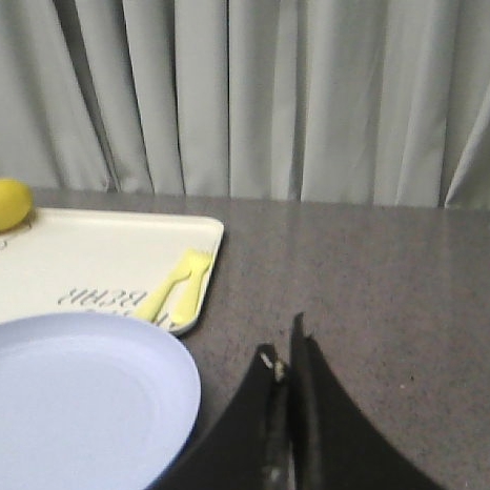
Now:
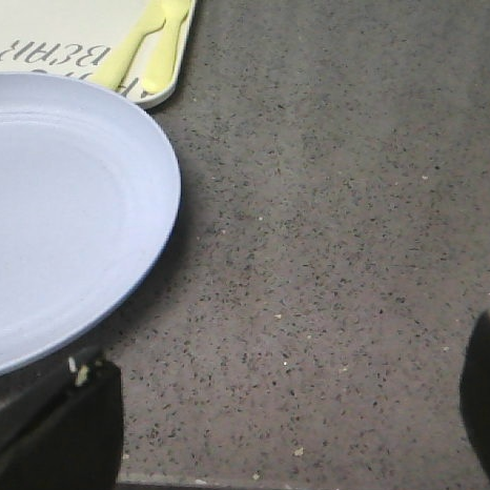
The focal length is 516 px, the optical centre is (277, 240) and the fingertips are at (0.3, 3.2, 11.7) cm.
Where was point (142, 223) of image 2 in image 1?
[166, 427]
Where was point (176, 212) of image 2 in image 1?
[195, 416]
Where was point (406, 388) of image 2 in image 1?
out of view
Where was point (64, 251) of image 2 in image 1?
[99, 452]
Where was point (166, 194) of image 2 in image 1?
[188, 401]
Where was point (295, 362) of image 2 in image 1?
out of view
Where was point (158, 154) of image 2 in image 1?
[183, 370]
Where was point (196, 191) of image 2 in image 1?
[211, 400]
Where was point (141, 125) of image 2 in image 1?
[170, 348]
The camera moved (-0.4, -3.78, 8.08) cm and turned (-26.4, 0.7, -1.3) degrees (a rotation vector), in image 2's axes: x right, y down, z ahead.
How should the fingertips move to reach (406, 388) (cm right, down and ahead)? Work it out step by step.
Match in image 1: out of view, so can't triangulate
Estimated depth ≈ 26.6 cm
Right of the camera = (x - centre x) × depth / focal length = (406 - 277) × 26.6 / 516 = 6.7 cm
Down from the camera = (y - centre y) × depth / focal length = (388 - 240) × 26.6 / 516 = 7.6 cm
Offset = (right, down, depth) - fingertips = (6.7, 7.6, 26.6) - (0.3, 3.2, 11.7) = (6.4, 4.4, 14.9) cm
Between the fingers? no
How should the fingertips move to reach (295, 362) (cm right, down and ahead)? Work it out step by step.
Match in image 1: out of view, so can't triangulate
Estimated depth ≈ 27.1 cm
Right of the camera = (x - centre x) × depth / focal length = (295 - 277) × 27.1 / 516 = 0.9 cm
Down from the camera = (y - centre y) × depth / focal length = (362 - 240) × 27.1 / 516 = 6.4 cm
Offset = (right, down, depth) - fingertips = (0.9, 6.4, 27.1) - (0.3, 3.2, 11.7) = (0.6, 3.2, 15.4) cm
Between the fingers? no
